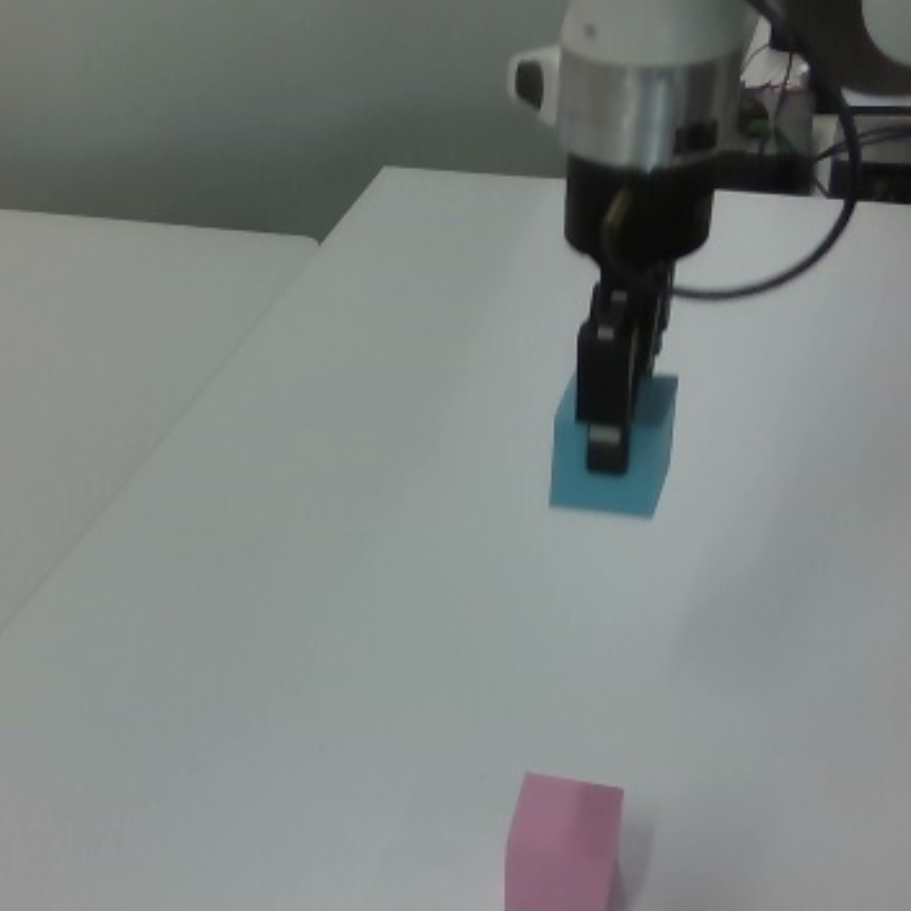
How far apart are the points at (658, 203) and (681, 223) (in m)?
0.019
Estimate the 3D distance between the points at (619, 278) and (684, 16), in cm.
13.4
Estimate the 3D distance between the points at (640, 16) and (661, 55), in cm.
2.0
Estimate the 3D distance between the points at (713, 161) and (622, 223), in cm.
5.7
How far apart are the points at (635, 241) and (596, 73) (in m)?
0.089
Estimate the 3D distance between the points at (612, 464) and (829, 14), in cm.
28.6
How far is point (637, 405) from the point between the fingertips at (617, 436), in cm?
3.1
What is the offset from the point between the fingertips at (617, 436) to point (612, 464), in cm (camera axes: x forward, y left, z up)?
-2.8, 0.9, -1.9
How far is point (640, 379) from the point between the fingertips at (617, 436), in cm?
3.8
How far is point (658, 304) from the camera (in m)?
0.836
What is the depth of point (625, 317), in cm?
82.5
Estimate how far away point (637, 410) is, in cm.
93.3
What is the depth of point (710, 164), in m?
0.800
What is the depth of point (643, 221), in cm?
79.7
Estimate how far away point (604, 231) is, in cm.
80.8
